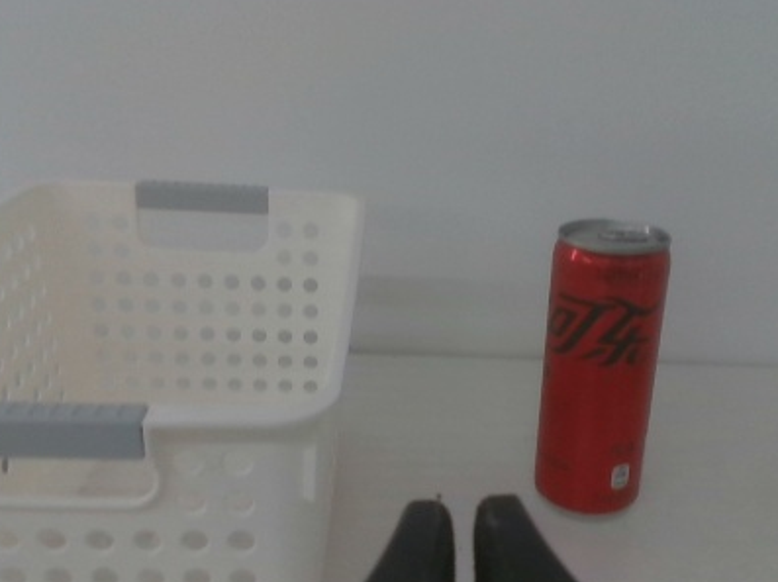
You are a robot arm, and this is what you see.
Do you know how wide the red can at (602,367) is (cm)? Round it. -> 5 centimeters
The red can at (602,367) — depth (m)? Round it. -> 0.42 meters
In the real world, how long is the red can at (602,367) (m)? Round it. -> 0.15 meters
